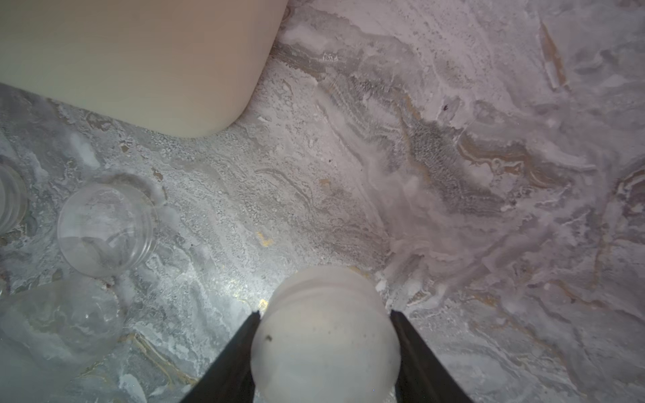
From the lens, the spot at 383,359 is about 78mm away.
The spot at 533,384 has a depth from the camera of 171mm.
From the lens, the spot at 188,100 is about 118mm away.
